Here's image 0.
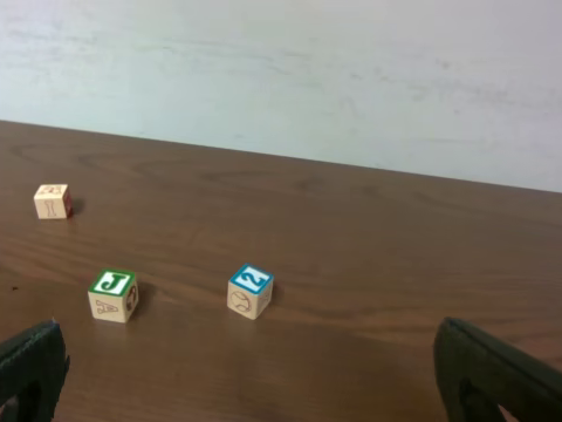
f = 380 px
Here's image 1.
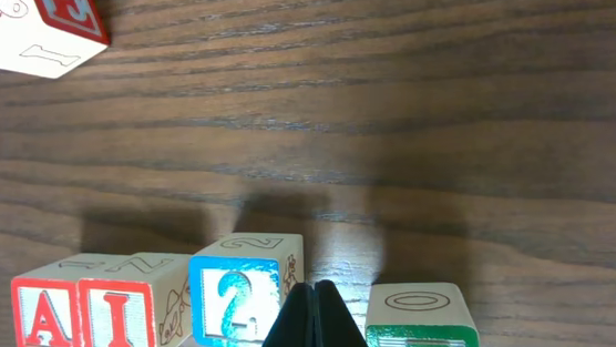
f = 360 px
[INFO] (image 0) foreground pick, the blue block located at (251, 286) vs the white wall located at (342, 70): the blue block
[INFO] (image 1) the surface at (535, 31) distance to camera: 4 inches
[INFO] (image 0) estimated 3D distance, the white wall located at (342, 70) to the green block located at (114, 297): 18 inches
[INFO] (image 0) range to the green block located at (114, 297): 11 inches
